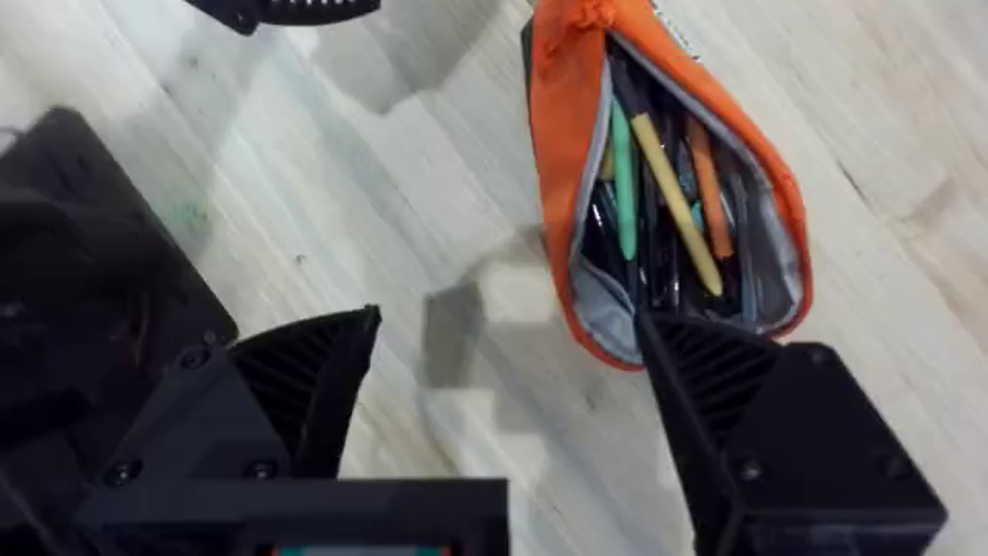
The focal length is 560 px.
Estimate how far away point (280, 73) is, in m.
0.381
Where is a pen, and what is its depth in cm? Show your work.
Pixel: (642, 128)
Edge pixels: (615, 64), (719, 295)
Span in the image = √((719 - 615)² + (295 - 64)²) = 253 px
Physical span ≈ 14.1 cm
Distance from the camera = focal length × physical span / span in the image = 560 × 14.1 / 253 = 31.2 cm
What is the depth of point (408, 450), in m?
0.391
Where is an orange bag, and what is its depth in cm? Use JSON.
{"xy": [673, 68], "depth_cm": 26.8}
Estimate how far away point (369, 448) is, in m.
0.395
